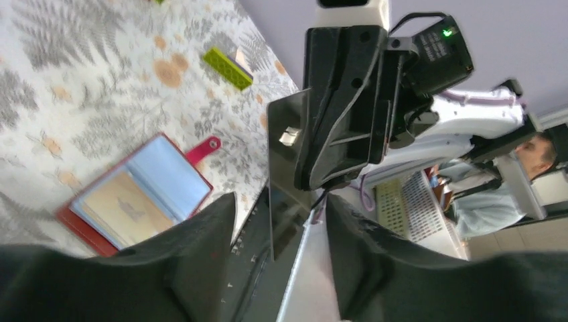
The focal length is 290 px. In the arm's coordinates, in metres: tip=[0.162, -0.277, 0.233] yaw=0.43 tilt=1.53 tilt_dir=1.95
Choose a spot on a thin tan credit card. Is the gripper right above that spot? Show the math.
Thin tan credit card: pixel (126, 211)
Where the gripper would land: (279, 201)
Error right in the image ≈ -0.002 m
Error up in the image ≈ 0.061 m (measured in the arm's xy plane; from this camera angle, the point appears below the landing spot)
Image right, in the arm's axes = (cos(yaw), sin(yaw)) = (cos(0.43), sin(0.43)) = (0.909, 0.417)
Image up, in the arm's axes = (-sin(yaw), cos(yaw)) = (-0.417, 0.909)
Move = error right × image right + error up × image up = -0.002 × (0.909, 0.417) + 0.061 × (-0.417, 0.909) = (-0.027, 0.055) m
Goal = tip + move = (0.162, -0.277) + (-0.027, 0.055) = (0.135, -0.222) m
Length of the move = √((-0.027)² + 0.055²) = 0.061 m
Lined up (within 0.02 m)? 0.061 ≥ 0.02, so no
